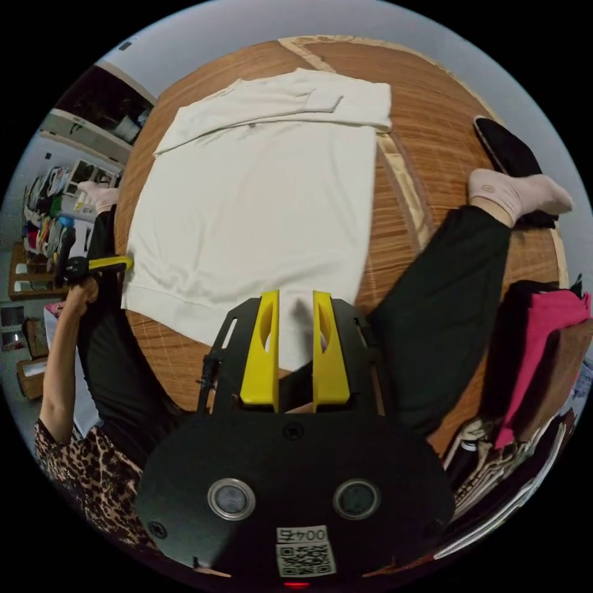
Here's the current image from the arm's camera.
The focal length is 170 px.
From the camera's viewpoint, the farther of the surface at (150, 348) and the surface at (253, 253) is the surface at (150, 348).
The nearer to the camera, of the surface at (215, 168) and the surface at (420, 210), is the surface at (420, 210).
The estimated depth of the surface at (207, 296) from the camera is thirteen inches.
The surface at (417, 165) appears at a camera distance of nine inches.
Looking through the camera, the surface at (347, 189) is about ten inches away.
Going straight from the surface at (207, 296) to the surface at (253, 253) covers five inches.
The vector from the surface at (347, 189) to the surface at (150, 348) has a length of twenty-four inches.
